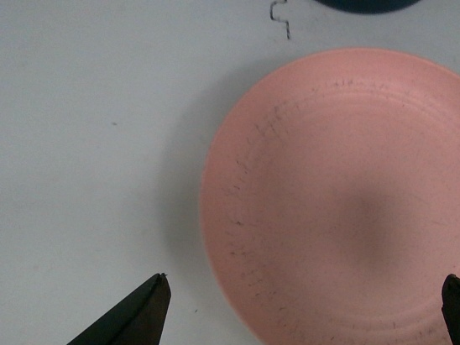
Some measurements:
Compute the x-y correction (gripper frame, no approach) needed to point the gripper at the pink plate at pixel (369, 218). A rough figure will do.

The in-plane displacement from the gripper axis to the pink plate at pixel (369, 218) amounts to 61mm to the right and 53mm down.

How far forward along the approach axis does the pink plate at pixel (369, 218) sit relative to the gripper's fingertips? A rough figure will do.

Only counting the approach direction, the pink plate at pixel (369, 218) is forward of the fingertip plane by 118mm.

